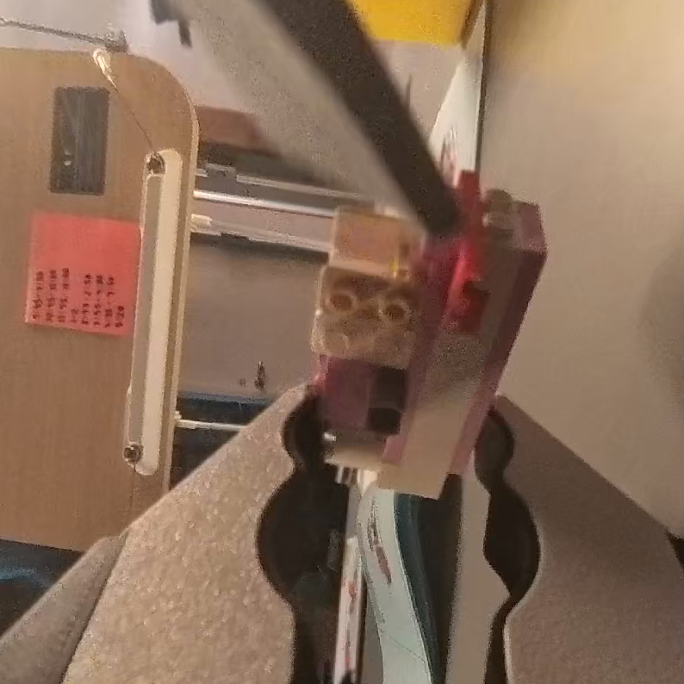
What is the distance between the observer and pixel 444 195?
93mm

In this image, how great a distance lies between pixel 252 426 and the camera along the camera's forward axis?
11.9 centimetres

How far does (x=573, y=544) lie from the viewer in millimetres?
87

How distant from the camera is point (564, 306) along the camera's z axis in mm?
186

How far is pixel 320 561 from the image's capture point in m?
2.240

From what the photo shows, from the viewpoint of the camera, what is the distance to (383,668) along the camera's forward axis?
1.184 feet
